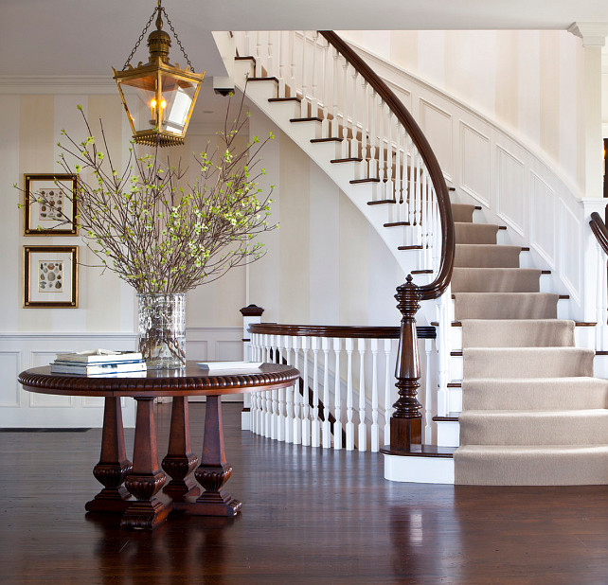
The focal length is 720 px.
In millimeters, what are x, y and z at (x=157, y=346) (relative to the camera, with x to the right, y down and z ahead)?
(-667, 248, 3281)

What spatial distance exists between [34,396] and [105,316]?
0.88 metres

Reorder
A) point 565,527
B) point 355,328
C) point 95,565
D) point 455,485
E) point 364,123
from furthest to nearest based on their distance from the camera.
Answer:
point 364,123 → point 355,328 → point 455,485 → point 565,527 → point 95,565

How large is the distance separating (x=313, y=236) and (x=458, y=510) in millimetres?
4020

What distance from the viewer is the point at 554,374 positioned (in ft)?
15.8

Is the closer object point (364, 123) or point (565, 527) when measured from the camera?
point (565, 527)

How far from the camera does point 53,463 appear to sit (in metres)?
4.62

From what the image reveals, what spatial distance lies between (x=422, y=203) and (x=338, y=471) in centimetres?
215

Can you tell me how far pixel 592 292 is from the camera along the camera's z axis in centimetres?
511

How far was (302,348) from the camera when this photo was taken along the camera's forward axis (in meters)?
5.27

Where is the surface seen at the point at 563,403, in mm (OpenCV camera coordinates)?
(1632, 699, 4516)

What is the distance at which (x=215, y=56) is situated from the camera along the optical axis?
5594mm

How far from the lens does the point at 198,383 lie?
9.46 feet

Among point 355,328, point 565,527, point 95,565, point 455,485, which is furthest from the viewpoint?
point 355,328

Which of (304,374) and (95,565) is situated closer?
(95,565)

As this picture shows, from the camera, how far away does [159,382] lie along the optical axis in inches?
113

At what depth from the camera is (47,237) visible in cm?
609

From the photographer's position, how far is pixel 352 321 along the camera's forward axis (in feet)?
23.1

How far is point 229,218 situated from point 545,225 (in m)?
3.65

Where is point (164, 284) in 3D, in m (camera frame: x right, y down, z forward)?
(-0.64, -0.04, 3.29)

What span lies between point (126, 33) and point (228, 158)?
8.46 ft

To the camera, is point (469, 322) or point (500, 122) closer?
point (469, 322)

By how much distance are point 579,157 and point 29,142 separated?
14.6 feet
